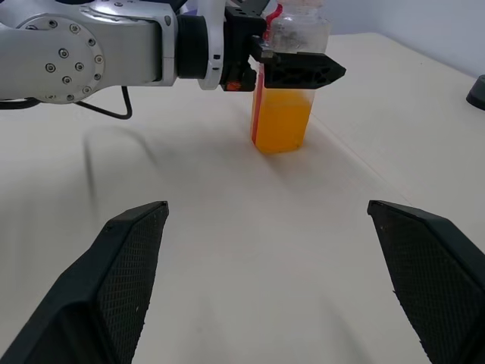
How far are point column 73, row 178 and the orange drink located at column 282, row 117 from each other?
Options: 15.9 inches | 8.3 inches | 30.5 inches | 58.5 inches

8.3 inches

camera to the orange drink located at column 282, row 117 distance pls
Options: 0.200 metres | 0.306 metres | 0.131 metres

0.306 metres

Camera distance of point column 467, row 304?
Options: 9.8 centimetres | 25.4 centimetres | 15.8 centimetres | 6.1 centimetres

6.1 centimetres

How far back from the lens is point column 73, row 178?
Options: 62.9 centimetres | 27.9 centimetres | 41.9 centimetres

27.9 centimetres

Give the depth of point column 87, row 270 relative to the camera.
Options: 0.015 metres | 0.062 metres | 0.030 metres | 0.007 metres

0.062 metres

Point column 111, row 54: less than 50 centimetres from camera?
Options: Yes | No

Yes

